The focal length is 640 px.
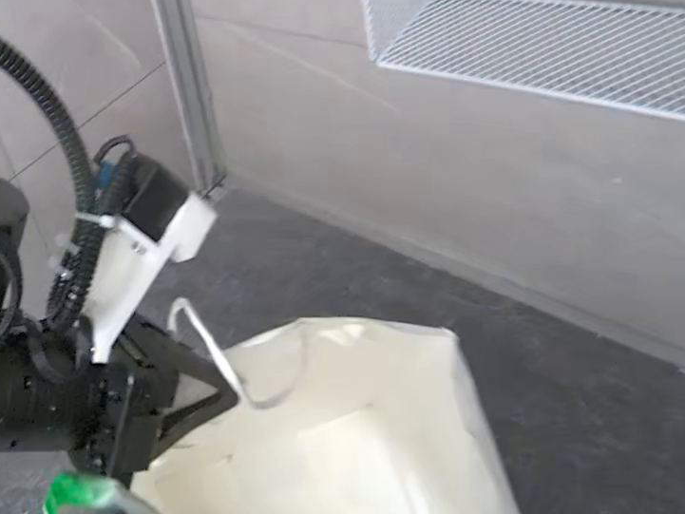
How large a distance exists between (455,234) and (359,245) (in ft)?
0.35

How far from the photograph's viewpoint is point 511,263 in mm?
764

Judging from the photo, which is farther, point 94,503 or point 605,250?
point 605,250

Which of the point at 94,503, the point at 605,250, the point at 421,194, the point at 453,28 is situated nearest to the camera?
the point at 94,503

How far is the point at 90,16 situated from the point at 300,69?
25.8 centimetres

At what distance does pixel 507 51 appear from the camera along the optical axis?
1.715 ft

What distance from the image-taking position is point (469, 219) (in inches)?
30.02

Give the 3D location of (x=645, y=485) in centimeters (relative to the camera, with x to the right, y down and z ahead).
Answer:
(21.9, 16.1, 61.8)

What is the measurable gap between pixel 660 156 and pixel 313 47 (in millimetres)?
332

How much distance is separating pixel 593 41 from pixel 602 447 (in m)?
0.31

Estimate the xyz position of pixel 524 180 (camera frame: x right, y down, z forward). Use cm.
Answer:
(16.3, -7.2, 69.7)

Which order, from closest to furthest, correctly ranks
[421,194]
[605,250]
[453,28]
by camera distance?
[453,28], [605,250], [421,194]

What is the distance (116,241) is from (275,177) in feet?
2.02

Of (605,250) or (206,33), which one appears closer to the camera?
(605,250)

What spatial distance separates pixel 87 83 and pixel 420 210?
0.42 meters

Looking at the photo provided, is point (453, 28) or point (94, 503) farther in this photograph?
point (453, 28)

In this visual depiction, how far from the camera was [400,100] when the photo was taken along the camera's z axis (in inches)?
28.08

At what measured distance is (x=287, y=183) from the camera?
0.89 m

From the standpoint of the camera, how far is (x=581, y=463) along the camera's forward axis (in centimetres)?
63.0

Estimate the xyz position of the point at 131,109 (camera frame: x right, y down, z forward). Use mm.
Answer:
(-274, -181, 794)

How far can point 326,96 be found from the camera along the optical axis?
0.77 metres

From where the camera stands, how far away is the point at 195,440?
35.2 cm

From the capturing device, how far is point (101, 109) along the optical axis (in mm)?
750
